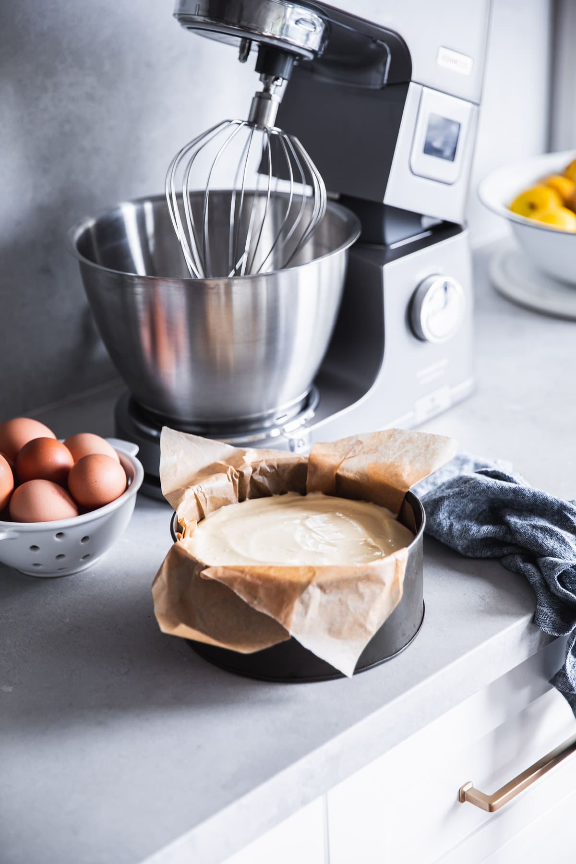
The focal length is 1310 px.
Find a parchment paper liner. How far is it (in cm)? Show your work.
Pixel: (287, 591)
Edges: (154, 606), (452, 456)
Size in pixels = sqrt((452 - 154)^2 + (606 - 456)^2) = 334 px
Actual size: about 23.6 cm
Distance from the camera = focal length * actual size / size in pixels = 1310 * 23.6 / 334 = 92.6 cm
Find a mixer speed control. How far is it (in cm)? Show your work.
Pixel: (437, 308)
Edges: (428, 341), (446, 276)
Size in pixels = sqrt((446 - 428)^2 + (341 - 276)^2) = 67 px
Actual size: about 6.6 cm
Distance from the camera = focal length * actual size / size in pixels = 1310 * 6.6 / 67 = 129.0 cm
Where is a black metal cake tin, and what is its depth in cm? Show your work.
Pixel: (376, 649)
Edges: (236, 673), (422, 580)
Size in pixels = sqrt((422 - 236)^2 + (673 - 580)^2) = 208 px
Actual size: about 15.2 cm
Distance from the camera = focal length * actual size / size in pixels = 1310 * 15.2 / 208 = 95.7 cm
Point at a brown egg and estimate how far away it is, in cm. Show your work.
Pixel: (42, 503)
Edges: (10, 501), (75, 505)
Size in pixels = sqrt((75 - 10)^2 + (505 - 501)^2) = 65 px
Actual size: about 5.0 cm
Distance from the camera = focal length * actual size / size in pixels = 1310 * 5.0 / 65 = 100.8 cm
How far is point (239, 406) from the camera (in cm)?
114.9
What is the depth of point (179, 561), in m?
0.928
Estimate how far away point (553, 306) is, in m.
1.538
